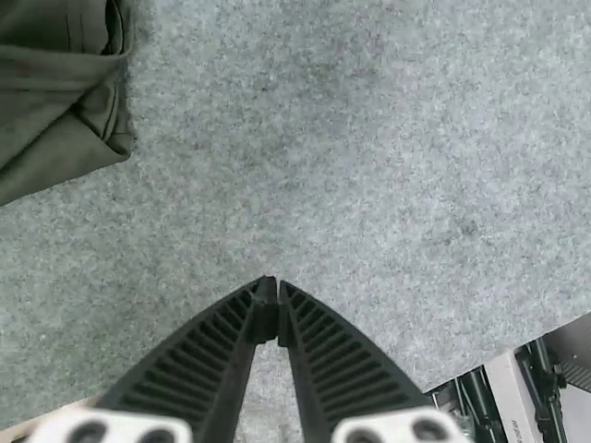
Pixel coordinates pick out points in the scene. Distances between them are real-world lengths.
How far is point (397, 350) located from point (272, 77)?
20.5 centimetres

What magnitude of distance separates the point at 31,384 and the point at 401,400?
0.787 feet

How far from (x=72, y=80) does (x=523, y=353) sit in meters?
1.179

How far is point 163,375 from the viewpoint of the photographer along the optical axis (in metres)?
0.087

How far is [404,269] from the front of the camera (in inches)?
11.62

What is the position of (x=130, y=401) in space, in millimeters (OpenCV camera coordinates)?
(-33, 34, 80)

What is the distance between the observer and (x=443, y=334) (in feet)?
1.004

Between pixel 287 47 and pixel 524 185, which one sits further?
pixel 524 185

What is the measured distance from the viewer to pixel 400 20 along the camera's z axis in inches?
11.04

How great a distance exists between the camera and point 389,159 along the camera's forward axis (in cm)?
28.6

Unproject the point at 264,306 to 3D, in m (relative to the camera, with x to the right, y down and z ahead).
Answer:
(-0.012, 0.024, 0.120)

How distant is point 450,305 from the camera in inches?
12.03

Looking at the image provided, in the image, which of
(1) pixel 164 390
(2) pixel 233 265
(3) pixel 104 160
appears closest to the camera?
(1) pixel 164 390

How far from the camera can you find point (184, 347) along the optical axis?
9.8 cm

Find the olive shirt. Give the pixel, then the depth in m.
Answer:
(55, 83), 0.209 m

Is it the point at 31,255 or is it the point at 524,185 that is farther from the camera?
the point at 524,185

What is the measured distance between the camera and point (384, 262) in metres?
0.291

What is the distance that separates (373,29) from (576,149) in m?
0.186
